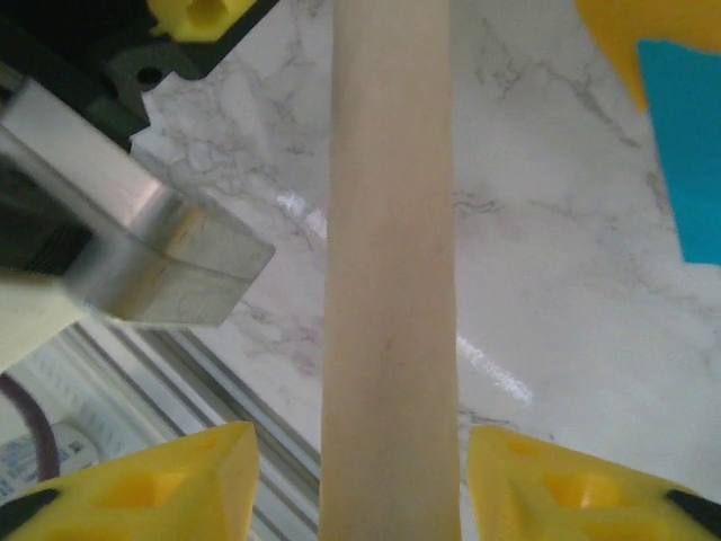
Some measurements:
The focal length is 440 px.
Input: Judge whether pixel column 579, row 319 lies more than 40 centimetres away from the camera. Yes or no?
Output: no
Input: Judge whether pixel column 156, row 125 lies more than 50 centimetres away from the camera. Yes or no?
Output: no
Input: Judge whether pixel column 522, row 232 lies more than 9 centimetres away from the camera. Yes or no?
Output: yes
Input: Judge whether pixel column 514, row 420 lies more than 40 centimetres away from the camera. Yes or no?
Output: no
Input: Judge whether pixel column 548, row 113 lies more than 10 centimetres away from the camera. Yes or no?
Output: yes
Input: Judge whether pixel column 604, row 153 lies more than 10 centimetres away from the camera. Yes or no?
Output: yes
